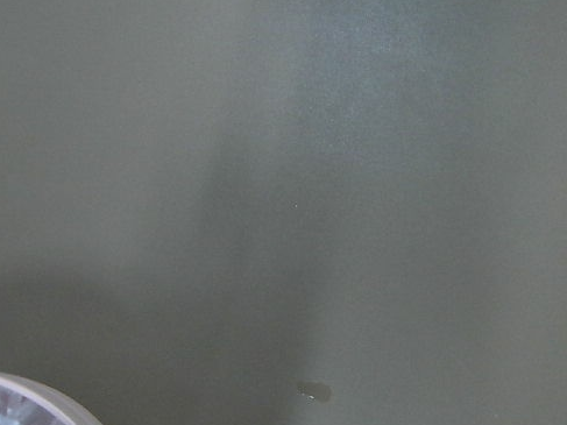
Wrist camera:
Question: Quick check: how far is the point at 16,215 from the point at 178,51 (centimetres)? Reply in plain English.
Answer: approx 16cm

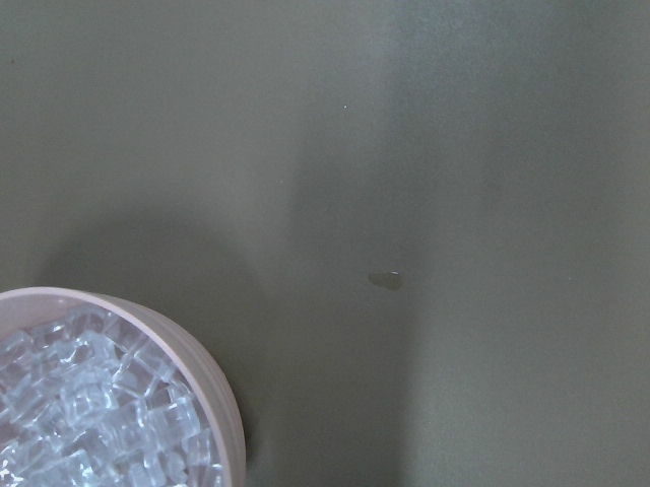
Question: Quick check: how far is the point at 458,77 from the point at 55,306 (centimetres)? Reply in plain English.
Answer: approx 28cm

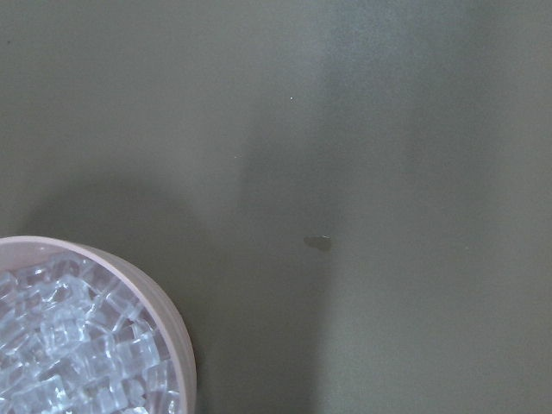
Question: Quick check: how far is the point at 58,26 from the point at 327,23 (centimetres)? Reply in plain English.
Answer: approx 23cm

